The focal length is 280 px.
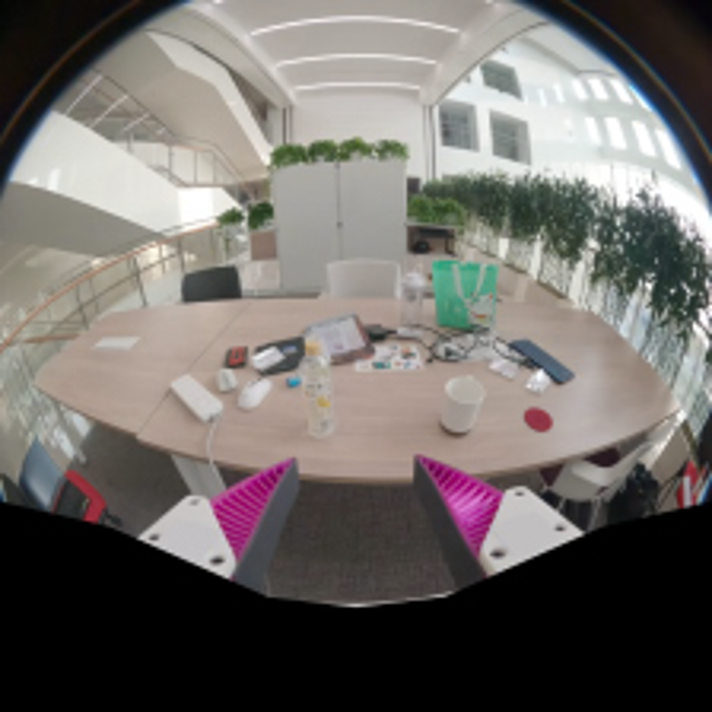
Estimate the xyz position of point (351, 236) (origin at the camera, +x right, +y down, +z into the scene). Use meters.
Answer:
(-0.060, -1.372, 3.040)

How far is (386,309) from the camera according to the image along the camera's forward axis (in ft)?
4.037

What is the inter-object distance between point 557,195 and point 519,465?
3299 millimetres

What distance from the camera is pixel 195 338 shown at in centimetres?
103.4

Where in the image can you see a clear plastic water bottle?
(319, 395)

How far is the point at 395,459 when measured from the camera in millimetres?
546

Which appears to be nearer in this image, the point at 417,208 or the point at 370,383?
the point at 370,383

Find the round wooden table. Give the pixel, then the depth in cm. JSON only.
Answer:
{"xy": [192, 430], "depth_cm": 59.9}

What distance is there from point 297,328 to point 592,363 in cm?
121.9

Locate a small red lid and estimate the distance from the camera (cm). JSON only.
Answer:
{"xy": [538, 417], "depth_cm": 60.8}

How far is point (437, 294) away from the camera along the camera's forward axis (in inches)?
40.12

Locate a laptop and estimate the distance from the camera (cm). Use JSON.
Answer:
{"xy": [338, 338], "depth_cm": 95.1}

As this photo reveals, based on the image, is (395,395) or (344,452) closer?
(344,452)

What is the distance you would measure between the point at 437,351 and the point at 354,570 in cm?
95.3

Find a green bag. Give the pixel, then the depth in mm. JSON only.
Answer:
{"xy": [468, 294], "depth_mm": 961}

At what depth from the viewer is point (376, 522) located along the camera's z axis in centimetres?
110.5

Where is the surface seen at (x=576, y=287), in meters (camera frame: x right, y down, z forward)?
(2.673, -0.813, 2.485)

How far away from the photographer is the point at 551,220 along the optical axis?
2.393 metres

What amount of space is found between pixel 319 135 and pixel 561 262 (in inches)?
325.31

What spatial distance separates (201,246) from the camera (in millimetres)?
4356

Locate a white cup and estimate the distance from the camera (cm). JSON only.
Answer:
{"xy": [465, 405], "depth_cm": 53.8}

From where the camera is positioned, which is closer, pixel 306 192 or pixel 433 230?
pixel 306 192

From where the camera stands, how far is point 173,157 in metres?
2.950
